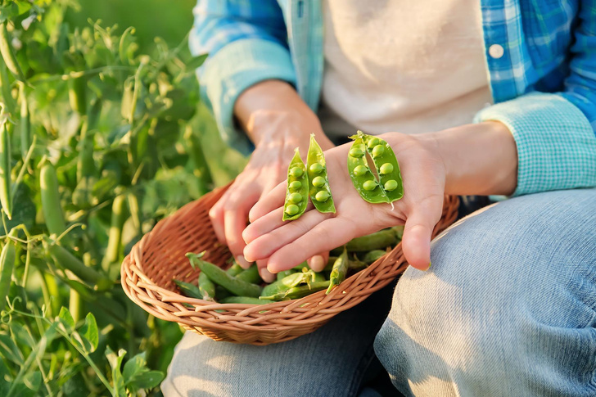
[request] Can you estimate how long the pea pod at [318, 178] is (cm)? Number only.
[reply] 6.8
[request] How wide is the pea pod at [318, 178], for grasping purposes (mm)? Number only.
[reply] 16
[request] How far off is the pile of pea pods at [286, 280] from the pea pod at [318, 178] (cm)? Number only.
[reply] 9.7
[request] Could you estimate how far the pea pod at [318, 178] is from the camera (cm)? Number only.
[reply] 72.5
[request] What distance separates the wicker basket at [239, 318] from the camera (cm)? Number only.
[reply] 67.9
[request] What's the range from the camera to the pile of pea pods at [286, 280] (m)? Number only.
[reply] 0.751
